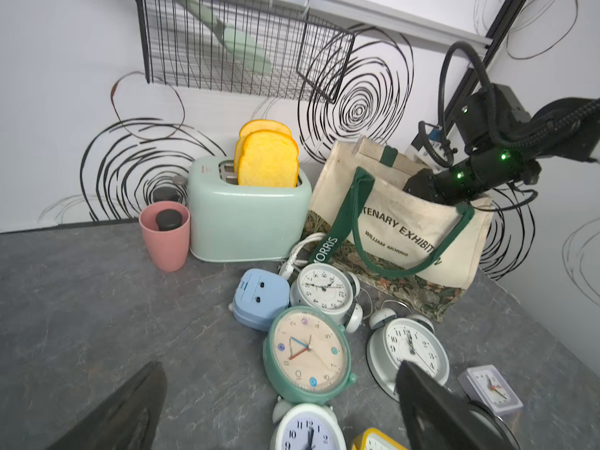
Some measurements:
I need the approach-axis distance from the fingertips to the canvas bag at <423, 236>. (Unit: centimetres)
Roughly 28.3 centimetres

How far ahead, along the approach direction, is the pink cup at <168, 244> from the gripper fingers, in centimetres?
Roughly 29.5 centimetres

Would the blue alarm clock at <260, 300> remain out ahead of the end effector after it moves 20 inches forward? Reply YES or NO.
NO

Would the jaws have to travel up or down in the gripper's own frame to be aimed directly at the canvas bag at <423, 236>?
Down

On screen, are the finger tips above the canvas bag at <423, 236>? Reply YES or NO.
NO

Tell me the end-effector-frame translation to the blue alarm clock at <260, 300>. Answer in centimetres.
Left 3.5 centimetres; down 20.0 centimetres; forward 25.7 centimetres

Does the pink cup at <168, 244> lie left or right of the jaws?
Left

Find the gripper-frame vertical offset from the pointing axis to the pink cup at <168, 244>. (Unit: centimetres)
Down 12.2 centimetres

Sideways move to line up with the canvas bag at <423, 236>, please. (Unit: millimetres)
Right 222 millimetres

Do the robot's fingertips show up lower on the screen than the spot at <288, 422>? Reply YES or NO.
NO

